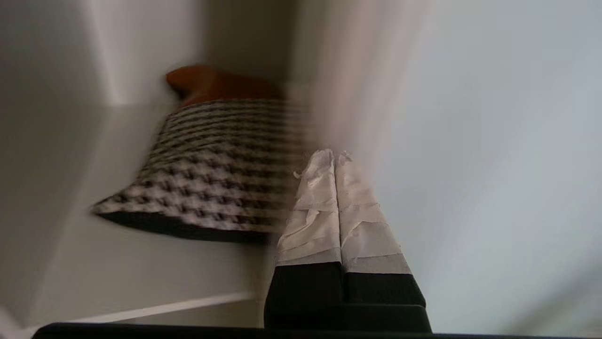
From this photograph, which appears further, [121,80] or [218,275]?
[121,80]

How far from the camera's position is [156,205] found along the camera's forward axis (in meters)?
0.351

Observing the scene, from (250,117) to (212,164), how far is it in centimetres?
12.6

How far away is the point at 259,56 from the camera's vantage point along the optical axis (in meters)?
0.646

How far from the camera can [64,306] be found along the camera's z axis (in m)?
0.350

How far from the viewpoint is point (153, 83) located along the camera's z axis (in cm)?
62.0

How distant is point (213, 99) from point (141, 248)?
0.278 m

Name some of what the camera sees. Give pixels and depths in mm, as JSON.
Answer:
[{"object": "houndstooth cushion", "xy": [217, 170], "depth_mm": 399}, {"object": "shelf", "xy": [141, 273], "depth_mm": 395}]

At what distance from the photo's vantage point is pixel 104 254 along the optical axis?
405mm

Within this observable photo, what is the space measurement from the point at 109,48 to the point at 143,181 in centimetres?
34.3

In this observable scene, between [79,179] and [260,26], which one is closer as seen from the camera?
[79,179]

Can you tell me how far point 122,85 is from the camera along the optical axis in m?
0.605

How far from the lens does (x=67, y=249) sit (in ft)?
1.269

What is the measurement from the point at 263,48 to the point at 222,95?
145 mm

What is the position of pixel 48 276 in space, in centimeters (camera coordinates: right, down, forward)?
(-27.7, 11.3, 34.2)

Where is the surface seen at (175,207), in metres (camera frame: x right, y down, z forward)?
(-0.143, 0.038, 0.357)

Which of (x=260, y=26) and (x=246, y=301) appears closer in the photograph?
(x=246, y=301)

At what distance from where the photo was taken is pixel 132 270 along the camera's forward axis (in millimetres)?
397
